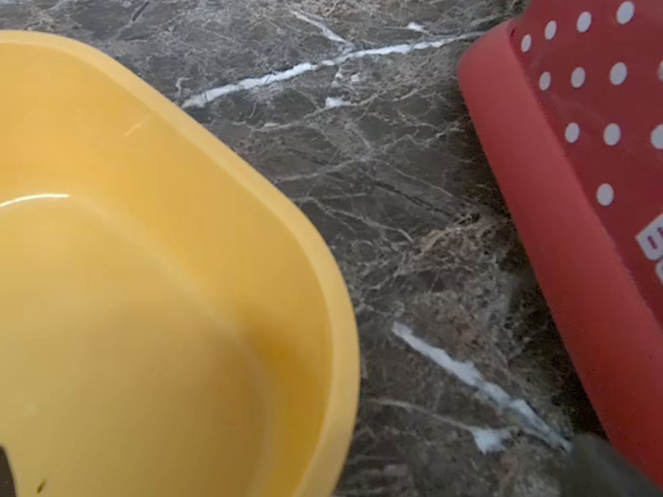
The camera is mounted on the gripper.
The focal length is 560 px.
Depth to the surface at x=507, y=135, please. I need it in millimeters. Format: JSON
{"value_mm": 211}
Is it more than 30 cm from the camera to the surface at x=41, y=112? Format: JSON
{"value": false}
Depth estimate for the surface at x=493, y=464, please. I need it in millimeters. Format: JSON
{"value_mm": 184}
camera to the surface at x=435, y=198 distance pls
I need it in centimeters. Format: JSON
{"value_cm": 23.2}
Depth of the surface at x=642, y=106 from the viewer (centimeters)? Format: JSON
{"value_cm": 16.4}
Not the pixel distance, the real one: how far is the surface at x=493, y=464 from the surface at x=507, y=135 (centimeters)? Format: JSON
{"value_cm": 10.3}
